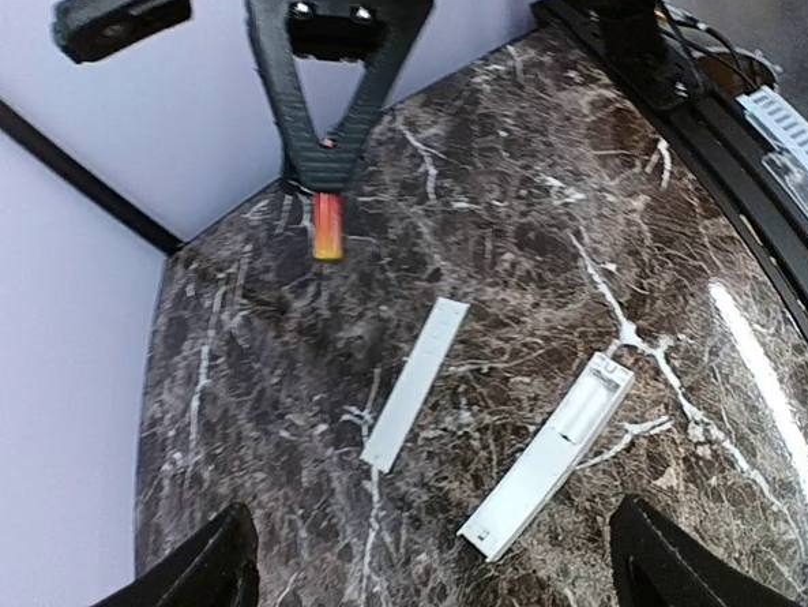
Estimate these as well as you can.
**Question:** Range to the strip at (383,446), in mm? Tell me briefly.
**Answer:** It's about 351 millimetres away.

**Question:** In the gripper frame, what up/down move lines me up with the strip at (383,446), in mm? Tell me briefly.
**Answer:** Move the gripper 174 millimetres down.

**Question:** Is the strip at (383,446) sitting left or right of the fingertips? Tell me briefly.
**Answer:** left

